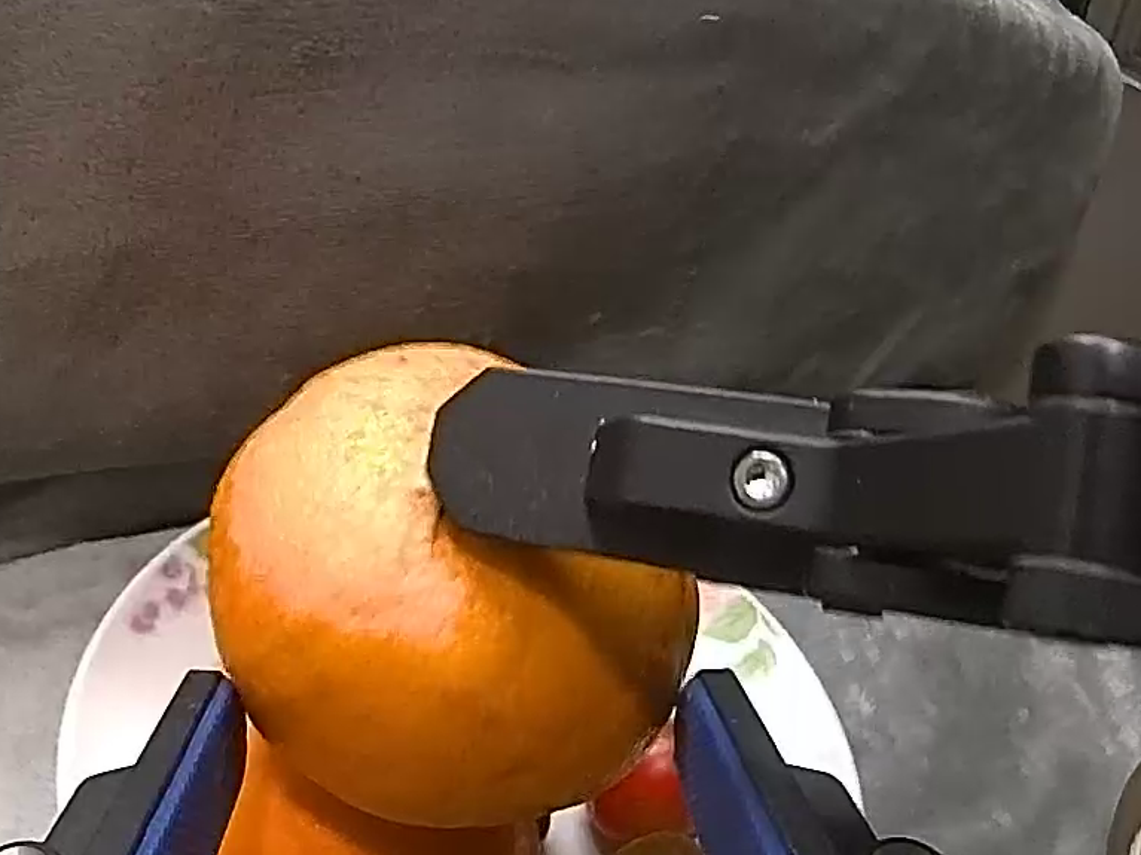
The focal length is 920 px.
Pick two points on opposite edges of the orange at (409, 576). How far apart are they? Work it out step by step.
Real size ≈ 6.5 cm
Edges: (272, 416), (594, 792)
Size in pixels = √((594 − 272)² + (792 − 416)²) = 495 px
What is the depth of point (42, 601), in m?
0.225
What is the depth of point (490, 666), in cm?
10.1
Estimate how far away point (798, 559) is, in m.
0.077
